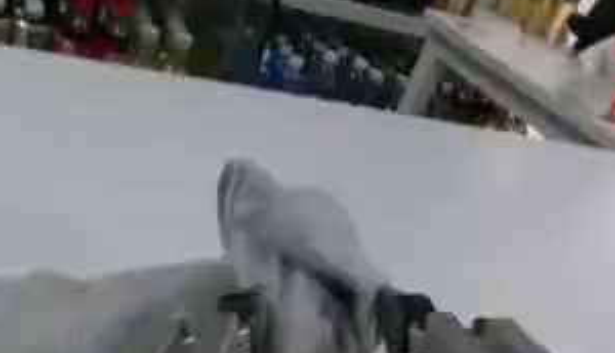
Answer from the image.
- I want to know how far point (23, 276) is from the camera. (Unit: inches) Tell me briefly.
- From the lens, point (23, 276) is about 11.9 inches away.
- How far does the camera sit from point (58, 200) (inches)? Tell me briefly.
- The camera is separated from point (58, 200) by 14.4 inches.
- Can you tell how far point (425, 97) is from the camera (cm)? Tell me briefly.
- Point (425, 97) sits 143.0 centimeters from the camera.
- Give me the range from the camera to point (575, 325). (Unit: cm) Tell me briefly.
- The estimated depth of point (575, 325) from the camera is 44.9 centimeters.
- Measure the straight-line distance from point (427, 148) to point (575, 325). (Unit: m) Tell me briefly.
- In the real scene, point (427, 148) and point (575, 325) are separated by 0.234 meters, point to point.
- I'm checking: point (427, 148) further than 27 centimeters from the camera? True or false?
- true
